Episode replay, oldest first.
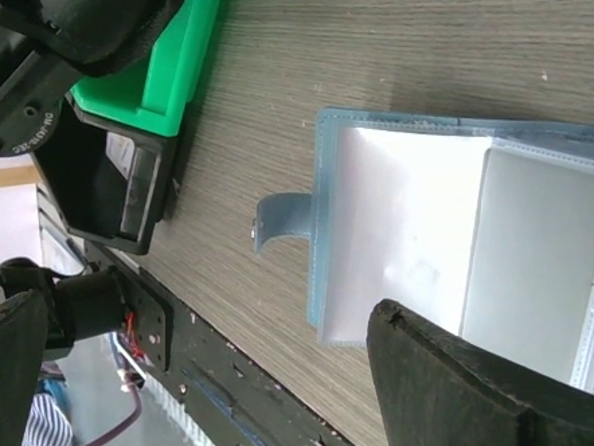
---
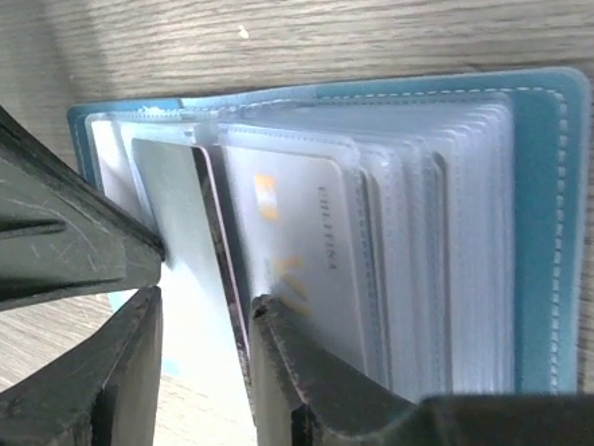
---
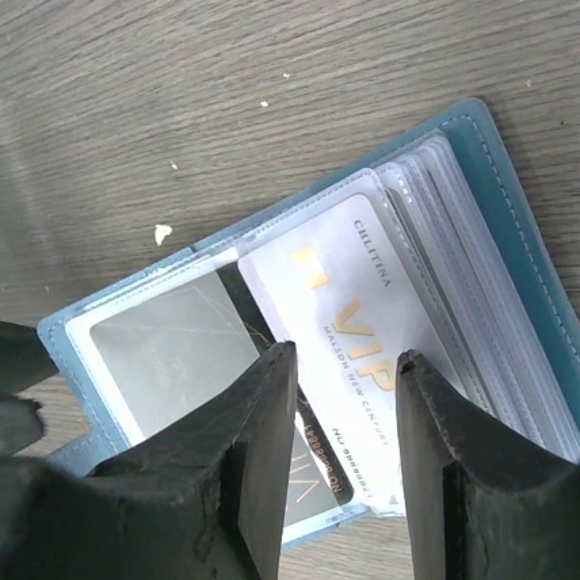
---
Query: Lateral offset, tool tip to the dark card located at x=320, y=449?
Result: left: 0.3 in
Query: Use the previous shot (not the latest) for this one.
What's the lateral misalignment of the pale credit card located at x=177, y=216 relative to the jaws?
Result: left: 0.3 in
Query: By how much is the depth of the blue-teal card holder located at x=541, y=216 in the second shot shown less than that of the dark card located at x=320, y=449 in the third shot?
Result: 2.4 in
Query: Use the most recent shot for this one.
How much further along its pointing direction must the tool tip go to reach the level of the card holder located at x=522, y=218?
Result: 1.1 in
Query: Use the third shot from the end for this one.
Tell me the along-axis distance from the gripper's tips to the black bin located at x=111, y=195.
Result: 10.8 in
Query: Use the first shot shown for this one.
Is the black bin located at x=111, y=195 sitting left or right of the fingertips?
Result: left
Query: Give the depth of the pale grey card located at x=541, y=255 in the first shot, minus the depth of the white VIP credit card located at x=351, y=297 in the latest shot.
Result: 1.4 in
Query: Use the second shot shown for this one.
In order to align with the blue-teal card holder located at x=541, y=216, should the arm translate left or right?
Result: right
